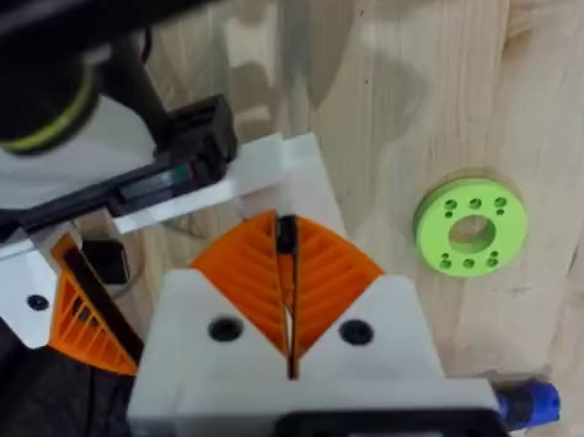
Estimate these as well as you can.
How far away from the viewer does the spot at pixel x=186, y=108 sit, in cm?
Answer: about 21.4 cm
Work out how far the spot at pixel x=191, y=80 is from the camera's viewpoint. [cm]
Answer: about 34.1 cm
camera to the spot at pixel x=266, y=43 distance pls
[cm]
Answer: about 32.6 cm
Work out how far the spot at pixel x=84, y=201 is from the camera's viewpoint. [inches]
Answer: about 6.9 in
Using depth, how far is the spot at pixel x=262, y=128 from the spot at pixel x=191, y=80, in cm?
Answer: about 6.5 cm
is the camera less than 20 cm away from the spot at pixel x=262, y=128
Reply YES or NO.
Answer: NO
